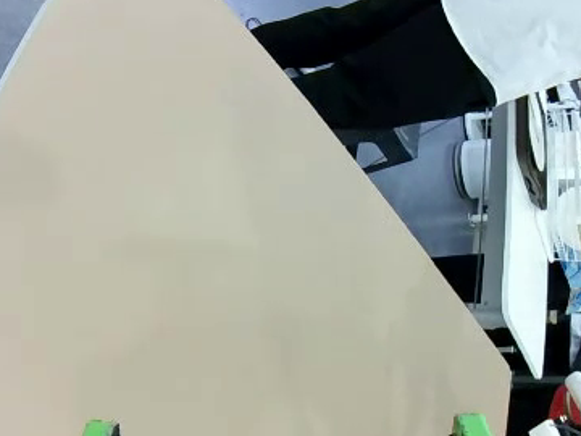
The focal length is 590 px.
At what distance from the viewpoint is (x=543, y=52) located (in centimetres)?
105.1

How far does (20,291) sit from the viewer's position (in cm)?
28.1

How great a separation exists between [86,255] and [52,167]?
0.054 m

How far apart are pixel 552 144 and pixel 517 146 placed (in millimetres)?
379

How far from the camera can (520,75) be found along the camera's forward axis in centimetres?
110.0

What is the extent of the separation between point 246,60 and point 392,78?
2.593ft

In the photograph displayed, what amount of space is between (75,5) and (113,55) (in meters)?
0.042

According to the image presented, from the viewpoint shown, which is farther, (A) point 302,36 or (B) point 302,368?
(A) point 302,36

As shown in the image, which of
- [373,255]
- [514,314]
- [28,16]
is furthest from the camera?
[514,314]

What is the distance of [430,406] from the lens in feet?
2.476

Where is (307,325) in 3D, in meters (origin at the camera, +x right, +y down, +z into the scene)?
(0.015, 0.094, 0.509)

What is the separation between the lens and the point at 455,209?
3.636 metres

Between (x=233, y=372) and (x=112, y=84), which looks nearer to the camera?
(x=112, y=84)

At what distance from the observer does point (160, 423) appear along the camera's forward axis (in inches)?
13.86

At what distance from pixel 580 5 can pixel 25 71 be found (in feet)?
3.361

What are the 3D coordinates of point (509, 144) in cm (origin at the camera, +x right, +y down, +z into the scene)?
(58.0, -20.2, 148.3)

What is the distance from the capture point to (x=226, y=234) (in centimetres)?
42.9

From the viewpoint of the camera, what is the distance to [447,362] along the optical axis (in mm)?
825

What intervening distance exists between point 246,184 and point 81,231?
16.3 cm

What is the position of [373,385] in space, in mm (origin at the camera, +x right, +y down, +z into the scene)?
(91, 180, 613)

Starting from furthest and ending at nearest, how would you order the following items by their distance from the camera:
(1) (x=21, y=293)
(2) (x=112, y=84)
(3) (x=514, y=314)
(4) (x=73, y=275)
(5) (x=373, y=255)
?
1. (3) (x=514, y=314)
2. (5) (x=373, y=255)
3. (2) (x=112, y=84)
4. (4) (x=73, y=275)
5. (1) (x=21, y=293)

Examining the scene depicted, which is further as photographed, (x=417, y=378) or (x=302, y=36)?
(x=302, y=36)

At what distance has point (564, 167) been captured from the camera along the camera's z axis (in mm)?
1859
